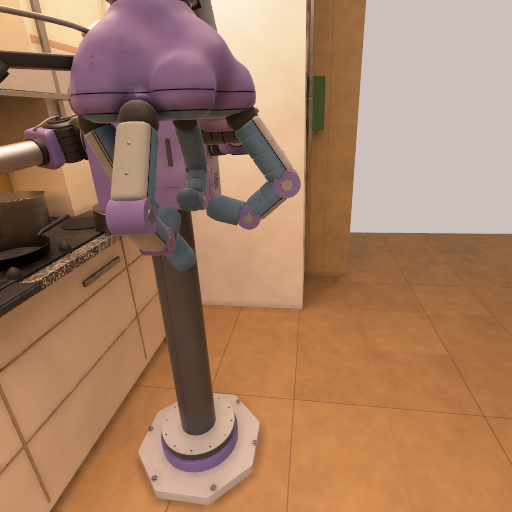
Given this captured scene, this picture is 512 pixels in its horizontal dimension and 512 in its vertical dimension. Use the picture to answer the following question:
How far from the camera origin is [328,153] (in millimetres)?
2608

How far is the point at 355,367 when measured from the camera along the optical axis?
192.0cm

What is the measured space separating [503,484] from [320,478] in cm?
70.3

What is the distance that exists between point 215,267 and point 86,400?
1258mm

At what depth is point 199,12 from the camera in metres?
0.305

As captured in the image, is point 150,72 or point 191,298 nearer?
point 150,72

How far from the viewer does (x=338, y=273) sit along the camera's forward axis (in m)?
2.987

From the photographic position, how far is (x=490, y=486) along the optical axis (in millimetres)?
1288

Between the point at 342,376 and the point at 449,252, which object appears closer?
the point at 342,376

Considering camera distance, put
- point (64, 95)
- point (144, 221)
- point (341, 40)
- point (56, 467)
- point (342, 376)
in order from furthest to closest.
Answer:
point (341, 40) > point (342, 376) > point (64, 95) > point (56, 467) > point (144, 221)

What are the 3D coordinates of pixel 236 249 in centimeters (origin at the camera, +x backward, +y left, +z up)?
(-241.2, 14.1, 4.7)

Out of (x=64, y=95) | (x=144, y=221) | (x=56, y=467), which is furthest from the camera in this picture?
(x=64, y=95)

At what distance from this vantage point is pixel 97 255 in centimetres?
150.1

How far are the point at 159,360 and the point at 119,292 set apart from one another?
0.594 metres

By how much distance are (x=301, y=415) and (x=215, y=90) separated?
1.690 m

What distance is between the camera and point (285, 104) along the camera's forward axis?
199.2cm

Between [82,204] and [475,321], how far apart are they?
2598mm

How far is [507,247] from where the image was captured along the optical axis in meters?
3.448

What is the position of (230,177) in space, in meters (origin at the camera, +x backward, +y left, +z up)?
(-2.214, 0.170, 0.522)

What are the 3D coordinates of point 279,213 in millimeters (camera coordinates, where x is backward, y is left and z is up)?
(-2258, -159, 288)

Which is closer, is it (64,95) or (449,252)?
(64,95)

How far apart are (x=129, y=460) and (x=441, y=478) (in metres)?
1.295

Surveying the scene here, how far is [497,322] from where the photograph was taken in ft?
7.417
